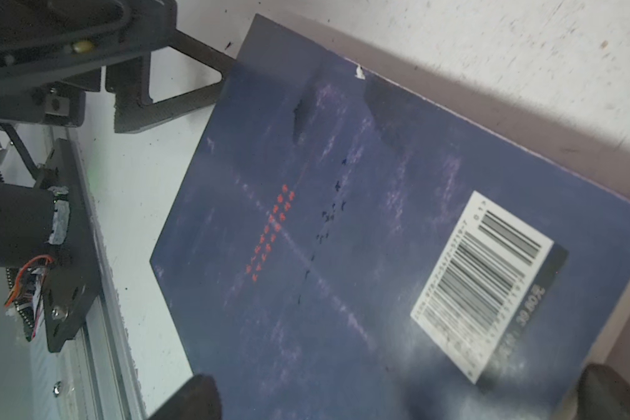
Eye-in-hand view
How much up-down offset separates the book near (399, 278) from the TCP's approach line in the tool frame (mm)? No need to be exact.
up: 1 mm
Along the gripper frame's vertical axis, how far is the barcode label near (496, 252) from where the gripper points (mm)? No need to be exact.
up: 18 mm
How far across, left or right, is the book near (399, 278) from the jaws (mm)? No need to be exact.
right: 11 mm
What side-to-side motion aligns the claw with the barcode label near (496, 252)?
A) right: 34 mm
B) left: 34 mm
A) right: 34 mm
